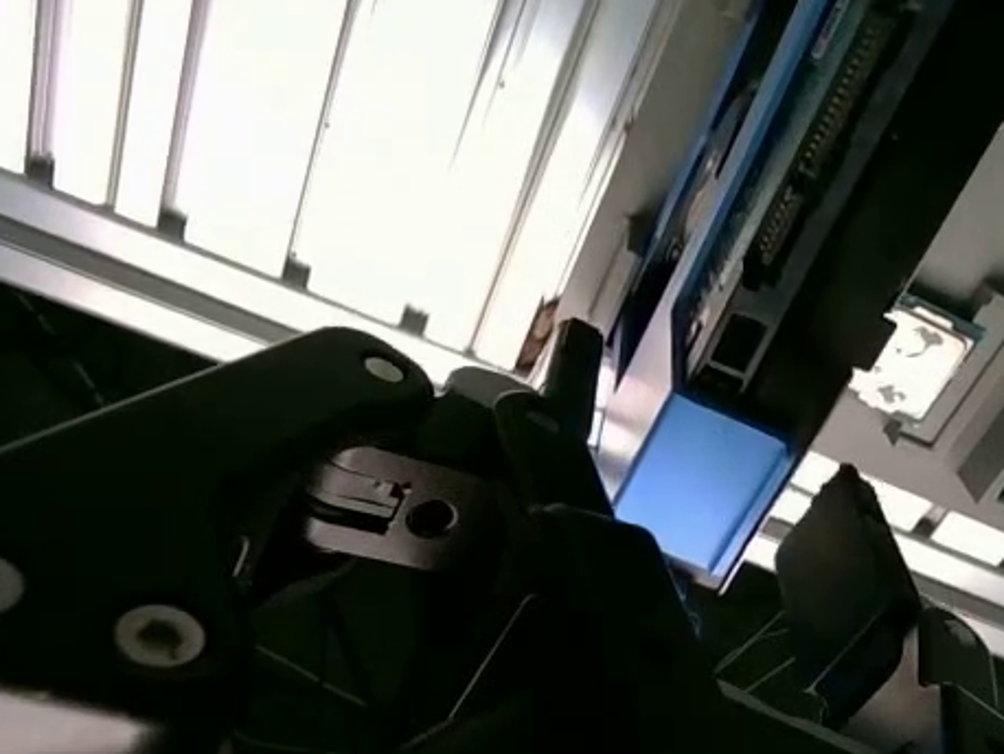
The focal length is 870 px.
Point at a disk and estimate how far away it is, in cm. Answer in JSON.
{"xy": [706, 474], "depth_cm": 13.3}
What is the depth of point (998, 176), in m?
0.255
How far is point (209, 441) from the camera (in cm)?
8.2
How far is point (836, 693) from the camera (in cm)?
12.3
